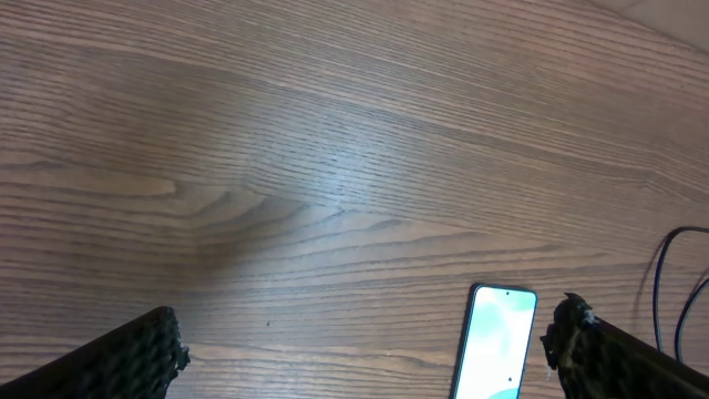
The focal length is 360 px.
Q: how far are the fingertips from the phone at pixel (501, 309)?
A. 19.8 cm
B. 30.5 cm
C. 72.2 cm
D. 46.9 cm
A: B
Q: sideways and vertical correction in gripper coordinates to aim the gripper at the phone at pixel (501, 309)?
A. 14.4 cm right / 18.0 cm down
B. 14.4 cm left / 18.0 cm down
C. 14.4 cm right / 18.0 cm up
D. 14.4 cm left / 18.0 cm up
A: A
